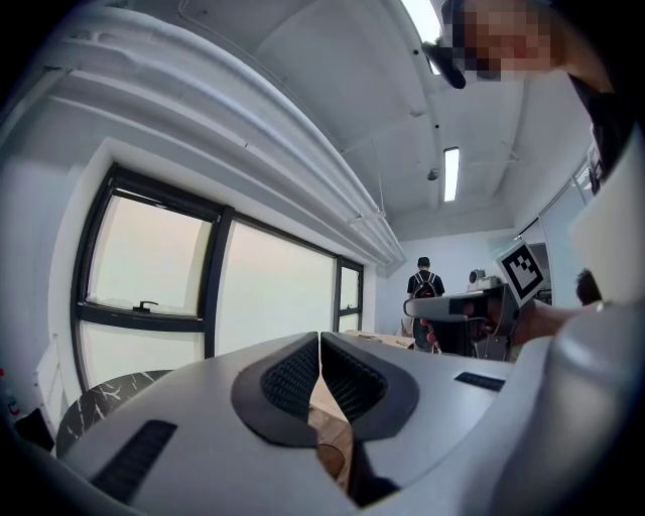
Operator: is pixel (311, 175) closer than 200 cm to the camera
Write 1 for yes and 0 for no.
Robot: 1
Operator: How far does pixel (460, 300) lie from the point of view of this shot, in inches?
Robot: 5.2 in
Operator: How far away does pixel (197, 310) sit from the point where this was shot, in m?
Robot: 0.858 m
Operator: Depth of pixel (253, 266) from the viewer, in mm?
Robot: 1285 mm
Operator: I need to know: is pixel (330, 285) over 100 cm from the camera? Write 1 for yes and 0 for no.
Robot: 1
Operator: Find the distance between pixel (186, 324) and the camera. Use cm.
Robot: 76.3 cm
